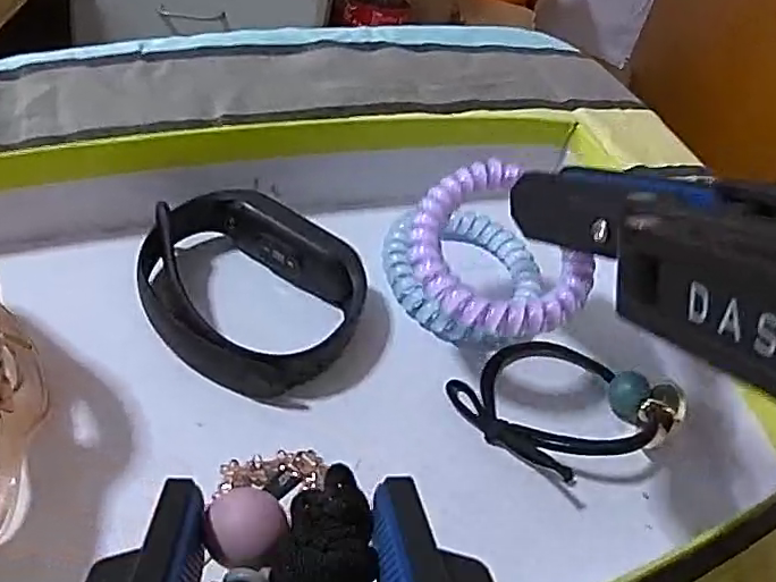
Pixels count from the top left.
**Question:** If the black wristband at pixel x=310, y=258 and the bead at pixel x=247, y=523 were lined up directly in front of the lens without changing how far each is from it, which would be at least partly hidden, the black wristband or the bead at pixel x=247, y=523?
**Answer:** The black wristband

**Question:** If a printed copy of the photo were rotated by 180 degrees twice, where would the bead at pixel x=247, y=523 be, right or left?
**Answer:** Left

**Question:** To get rid of the bead at pixel x=247, y=523 with a single half-width crop, which side should I cut away, left or right?
**Answer:** Left

